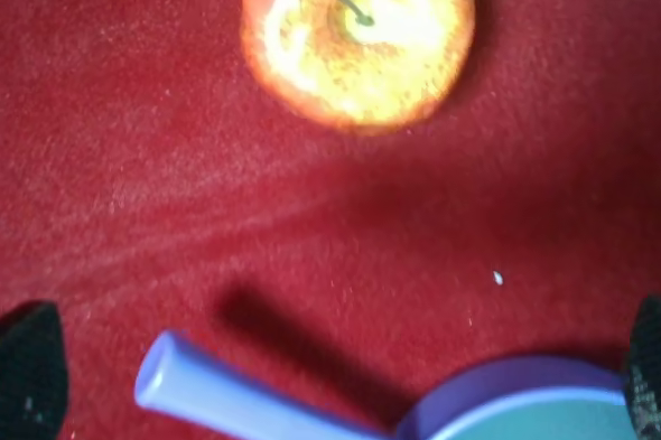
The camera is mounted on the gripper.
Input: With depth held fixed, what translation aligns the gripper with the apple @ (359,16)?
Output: 0.5cm right / 4.2cm up
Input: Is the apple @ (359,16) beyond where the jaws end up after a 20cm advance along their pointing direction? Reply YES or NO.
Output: NO
